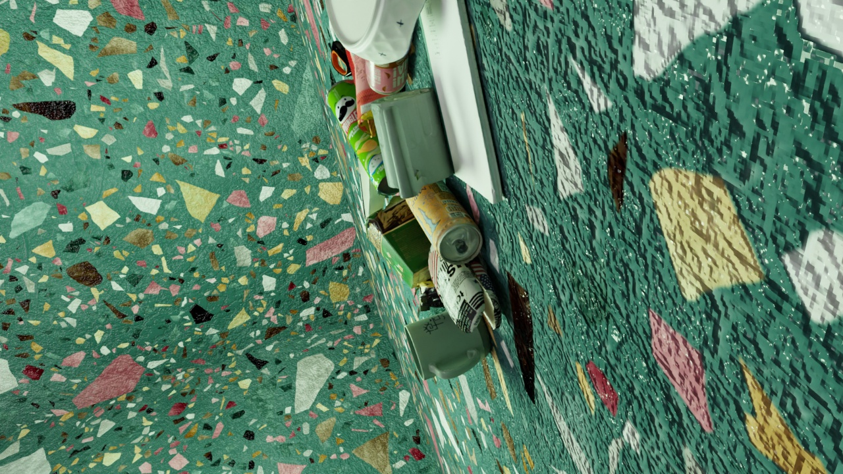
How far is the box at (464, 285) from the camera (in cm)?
75.8
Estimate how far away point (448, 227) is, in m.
0.73
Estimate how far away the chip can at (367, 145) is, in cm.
106.3
